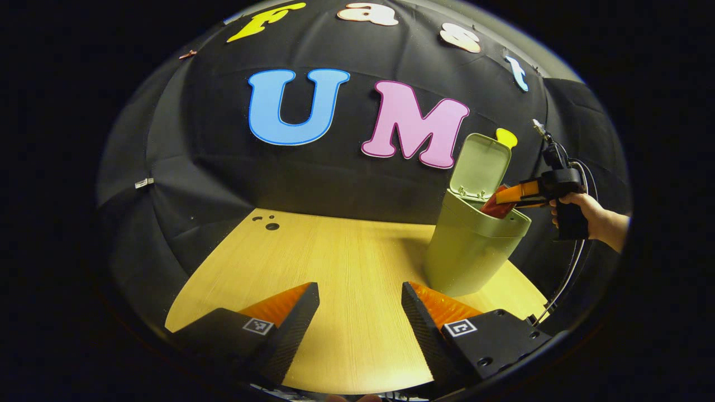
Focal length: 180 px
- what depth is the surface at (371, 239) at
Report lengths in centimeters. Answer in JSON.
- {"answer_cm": 65}
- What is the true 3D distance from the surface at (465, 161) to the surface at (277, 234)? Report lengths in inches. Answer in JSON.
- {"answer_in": 26}
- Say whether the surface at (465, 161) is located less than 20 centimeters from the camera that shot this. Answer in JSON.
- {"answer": false}
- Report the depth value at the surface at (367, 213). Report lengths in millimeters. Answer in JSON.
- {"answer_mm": 712}
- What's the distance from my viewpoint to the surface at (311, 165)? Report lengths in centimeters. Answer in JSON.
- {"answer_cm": 57}
